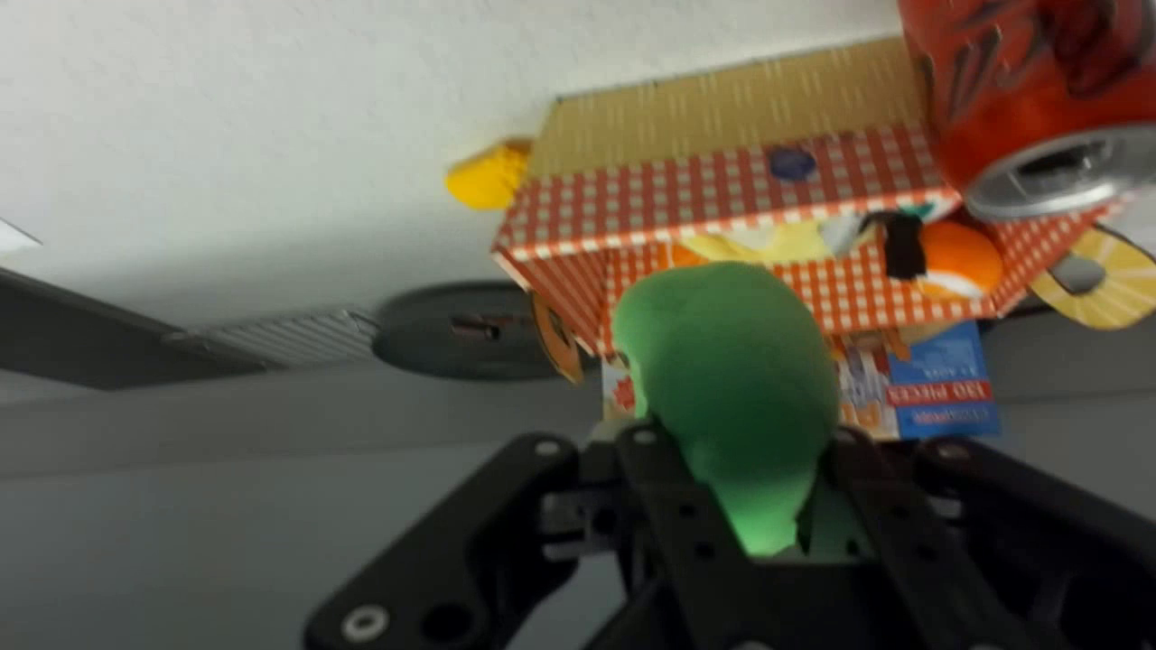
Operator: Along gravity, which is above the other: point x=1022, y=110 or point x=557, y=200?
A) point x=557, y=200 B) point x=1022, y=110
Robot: B
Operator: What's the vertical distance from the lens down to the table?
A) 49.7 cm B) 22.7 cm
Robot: B
